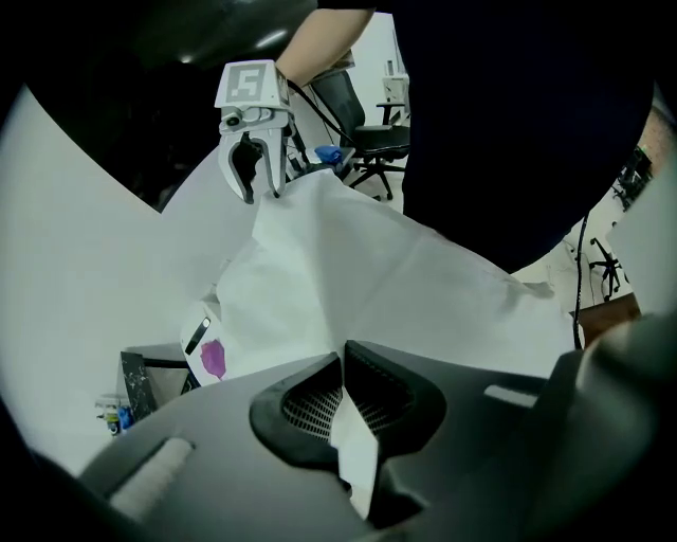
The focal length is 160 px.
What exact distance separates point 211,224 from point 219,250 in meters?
0.17

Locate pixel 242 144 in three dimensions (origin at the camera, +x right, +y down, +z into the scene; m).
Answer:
(-0.140, -0.174, 0.173)

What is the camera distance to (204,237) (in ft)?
2.48

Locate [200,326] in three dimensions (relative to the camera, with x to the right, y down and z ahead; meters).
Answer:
(-0.748, 0.320, 0.658)

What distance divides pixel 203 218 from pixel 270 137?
86.8 centimetres

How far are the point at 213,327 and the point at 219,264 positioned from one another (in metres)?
0.43

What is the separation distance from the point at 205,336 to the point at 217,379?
0.749ft

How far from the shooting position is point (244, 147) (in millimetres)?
181

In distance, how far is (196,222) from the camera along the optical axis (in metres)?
0.68

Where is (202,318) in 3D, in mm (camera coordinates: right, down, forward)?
(-736, 275, 671)

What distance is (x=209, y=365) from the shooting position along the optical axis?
581 mm

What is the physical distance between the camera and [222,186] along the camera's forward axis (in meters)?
0.73

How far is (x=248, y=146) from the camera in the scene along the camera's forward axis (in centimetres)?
18.2

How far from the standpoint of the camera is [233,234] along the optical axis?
0.91 metres

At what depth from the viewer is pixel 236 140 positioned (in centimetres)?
16.2

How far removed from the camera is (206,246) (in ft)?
2.57
